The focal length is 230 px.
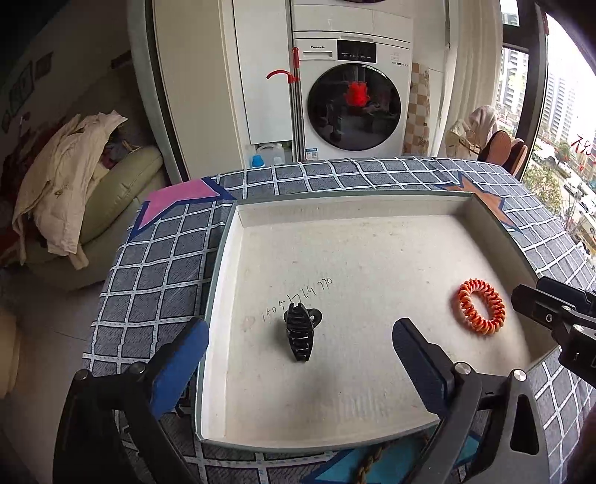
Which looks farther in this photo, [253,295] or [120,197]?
[120,197]

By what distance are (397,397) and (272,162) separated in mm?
1165

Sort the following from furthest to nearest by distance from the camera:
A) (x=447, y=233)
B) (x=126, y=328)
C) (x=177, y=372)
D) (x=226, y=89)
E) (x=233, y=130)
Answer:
(x=233, y=130)
(x=226, y=89)
(x=447, y=233)
(x=126, y=328)
(x=177, y=372)

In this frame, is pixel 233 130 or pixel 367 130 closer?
pixel 233 130

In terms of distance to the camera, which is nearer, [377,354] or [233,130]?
[377,354]

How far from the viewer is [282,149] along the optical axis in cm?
116.5

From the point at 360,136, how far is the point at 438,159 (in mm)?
859

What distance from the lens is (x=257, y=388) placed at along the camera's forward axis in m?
0.14

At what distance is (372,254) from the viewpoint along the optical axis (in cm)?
20.8

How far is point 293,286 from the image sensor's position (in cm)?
19.0

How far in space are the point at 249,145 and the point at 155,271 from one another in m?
1.07

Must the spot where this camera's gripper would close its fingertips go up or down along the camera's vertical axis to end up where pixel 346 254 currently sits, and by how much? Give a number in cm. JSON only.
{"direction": "up", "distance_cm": 3.5}

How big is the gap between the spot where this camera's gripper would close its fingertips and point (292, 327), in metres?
0.02

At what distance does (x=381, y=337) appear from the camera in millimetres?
152

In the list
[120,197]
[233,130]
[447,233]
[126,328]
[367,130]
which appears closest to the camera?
[126,328]

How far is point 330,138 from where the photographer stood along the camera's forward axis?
3.569 feet

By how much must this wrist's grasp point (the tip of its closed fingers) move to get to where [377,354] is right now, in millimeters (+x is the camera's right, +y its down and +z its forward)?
(54, 35, 14)

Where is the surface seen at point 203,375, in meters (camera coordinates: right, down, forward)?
(-0.056, 0.070, 0.112)

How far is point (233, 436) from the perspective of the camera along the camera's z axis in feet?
0.36

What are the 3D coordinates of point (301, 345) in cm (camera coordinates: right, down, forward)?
(0.1, 5.9, 14.2)

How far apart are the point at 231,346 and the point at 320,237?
5.18 inches

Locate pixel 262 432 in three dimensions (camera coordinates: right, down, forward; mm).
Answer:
(-24, 113, 113)

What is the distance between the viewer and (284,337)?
0.16 m

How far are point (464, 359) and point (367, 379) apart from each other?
8.1 centimetres

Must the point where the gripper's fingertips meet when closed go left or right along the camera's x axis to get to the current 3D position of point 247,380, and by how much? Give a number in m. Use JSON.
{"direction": "left", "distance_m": 0.036}

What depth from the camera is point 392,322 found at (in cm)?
16.0

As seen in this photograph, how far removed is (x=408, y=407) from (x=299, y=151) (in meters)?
1.12
